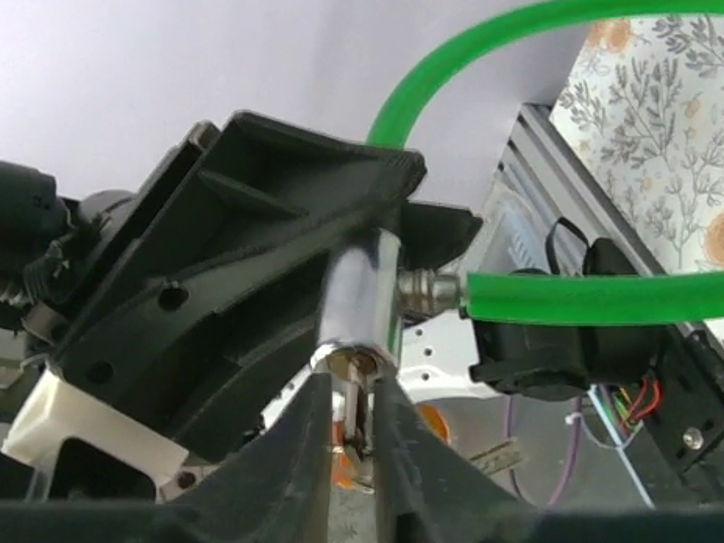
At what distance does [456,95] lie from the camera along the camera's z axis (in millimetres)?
715

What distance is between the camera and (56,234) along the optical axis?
25.6 cm

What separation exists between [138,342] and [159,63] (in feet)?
1.60

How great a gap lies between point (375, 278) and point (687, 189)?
1.391 feet

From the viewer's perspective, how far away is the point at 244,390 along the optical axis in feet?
0.71

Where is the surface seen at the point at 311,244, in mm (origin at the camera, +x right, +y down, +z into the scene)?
(-14, -7, 181)

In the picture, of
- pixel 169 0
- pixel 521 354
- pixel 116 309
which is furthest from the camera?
pixel 169 0

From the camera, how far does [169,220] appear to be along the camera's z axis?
0.683 ft

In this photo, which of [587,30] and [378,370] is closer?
[378,370]

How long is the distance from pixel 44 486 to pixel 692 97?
0.50 m

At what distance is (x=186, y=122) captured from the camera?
666 millimetres

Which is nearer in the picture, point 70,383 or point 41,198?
point 70,383

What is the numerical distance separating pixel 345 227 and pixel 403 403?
0.07m

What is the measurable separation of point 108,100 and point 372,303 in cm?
56.0

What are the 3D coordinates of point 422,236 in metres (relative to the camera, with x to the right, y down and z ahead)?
(0.017, -0.010, 0.193)

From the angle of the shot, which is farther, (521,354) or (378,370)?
(521,354)

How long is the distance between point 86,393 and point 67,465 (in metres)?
0.03

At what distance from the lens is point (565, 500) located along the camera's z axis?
624 mm

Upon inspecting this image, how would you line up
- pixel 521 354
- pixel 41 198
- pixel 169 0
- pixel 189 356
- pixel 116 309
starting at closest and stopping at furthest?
1. pixel 116 309
2. pixel 189 356
3. pixel 41 198
4. pixel 521 354
5. pixel 169 0

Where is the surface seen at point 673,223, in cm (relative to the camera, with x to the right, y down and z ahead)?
(23.9, -3.6, 52.0)

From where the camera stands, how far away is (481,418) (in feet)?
2.59

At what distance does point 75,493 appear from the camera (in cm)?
21.3

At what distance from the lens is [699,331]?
1.613 feet
